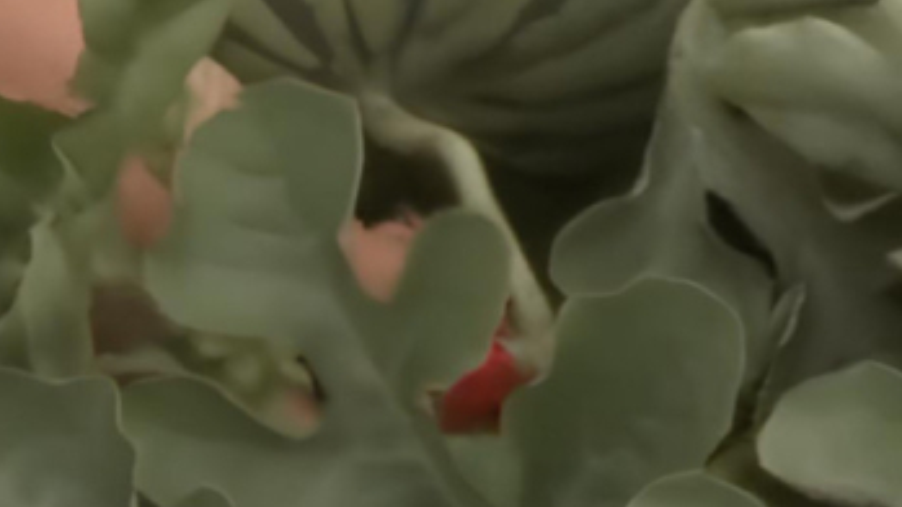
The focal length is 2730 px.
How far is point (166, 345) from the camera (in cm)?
72.5
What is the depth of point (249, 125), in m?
0.68
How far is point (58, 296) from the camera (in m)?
0.69
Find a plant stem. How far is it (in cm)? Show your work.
Position in the image: (474, 200)
Edge pixels: (378, 94), (549, 360)
Span in pixels = √((549 - 378)² + (360 - 94)²) = 316 px
Physical span ≈ 9.0 cm
Distance from the camera = focal length · physical span / span in pixels = 2730 · 9.0 / 316 = 77.8 cm
